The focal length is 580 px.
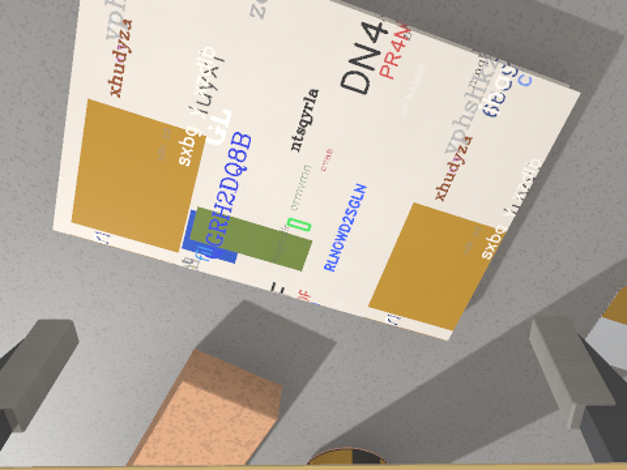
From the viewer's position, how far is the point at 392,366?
35.7 cm

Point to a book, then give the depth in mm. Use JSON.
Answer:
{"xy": [302, 150], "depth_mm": 277}

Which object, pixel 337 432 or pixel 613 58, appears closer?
pixel 613 58

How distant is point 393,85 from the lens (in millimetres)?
260

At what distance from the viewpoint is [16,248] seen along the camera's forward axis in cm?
32.9

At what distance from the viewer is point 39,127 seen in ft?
0.97

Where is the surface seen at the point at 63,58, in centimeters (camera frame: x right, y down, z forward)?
(-11.7, -8.3, 27.8)

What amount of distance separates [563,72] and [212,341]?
0.24m

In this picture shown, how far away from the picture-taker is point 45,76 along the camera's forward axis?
0.28 meters

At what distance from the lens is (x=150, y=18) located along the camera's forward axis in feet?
0.83

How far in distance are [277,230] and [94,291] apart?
0.12 metres

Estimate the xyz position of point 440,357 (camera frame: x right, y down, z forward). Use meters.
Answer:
(0.079, 0.075, 0.352)

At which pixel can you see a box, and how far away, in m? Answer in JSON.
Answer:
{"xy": [209, 417], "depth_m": 0.343}

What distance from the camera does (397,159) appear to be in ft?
0.91

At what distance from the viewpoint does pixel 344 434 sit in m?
0.39

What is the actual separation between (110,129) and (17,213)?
0.276ft

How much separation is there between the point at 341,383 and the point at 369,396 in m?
0.02
